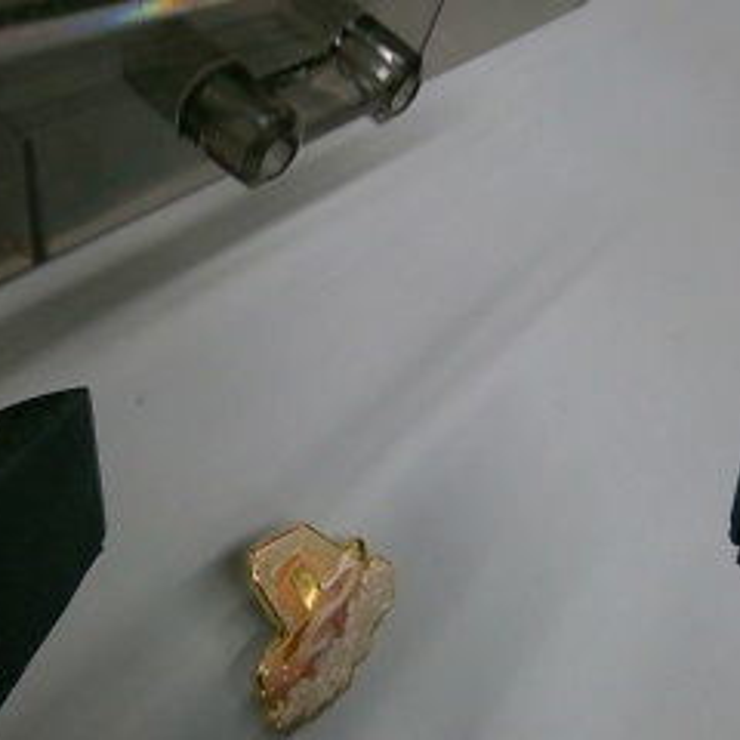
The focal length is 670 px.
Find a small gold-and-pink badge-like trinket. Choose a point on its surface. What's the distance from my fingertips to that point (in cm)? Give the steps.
Where the fingertips would meet: pixel (414, 414), depth ≈ 11.4 cm
Small gold-and-pink badge-like trinket: pixel (322, 587), depth ≈ 13.1 cm
Ahead = object depth - fingertip depth = 13.1 - 11.4 = 1.7 cm
Right of the fingertips ≈ -1.7 cm
Down from the fingertips ≈ 3.5 cm
Total distance = √(ahead² + right² + down²) = √(1.7² + (-1.7)² + 3.5²) = 4.2 cm
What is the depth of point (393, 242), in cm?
20.4
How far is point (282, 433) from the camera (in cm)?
15.8
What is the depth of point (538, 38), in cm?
30.7
